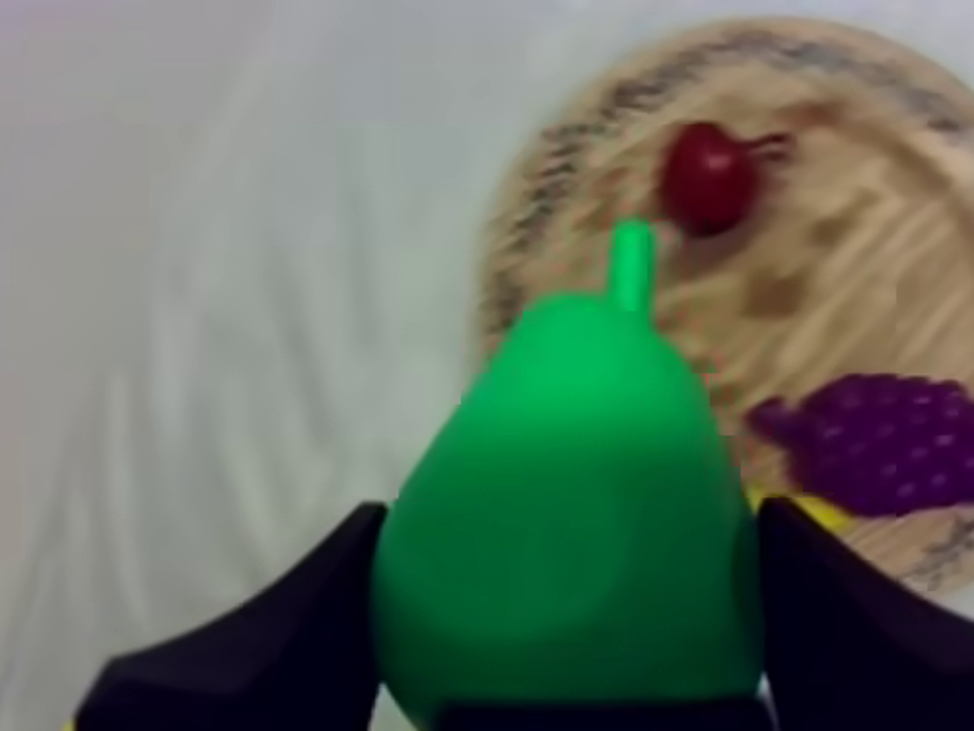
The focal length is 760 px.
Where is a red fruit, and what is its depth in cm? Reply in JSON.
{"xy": [702, 177], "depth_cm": 34.3}
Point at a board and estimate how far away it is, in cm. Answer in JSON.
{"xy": [914, 255], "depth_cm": 35.4}
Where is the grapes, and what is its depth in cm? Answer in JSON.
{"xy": [901, 444], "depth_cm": 31.1}
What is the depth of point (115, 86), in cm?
39.0
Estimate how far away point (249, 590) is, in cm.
45.2
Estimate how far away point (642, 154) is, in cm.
39.1
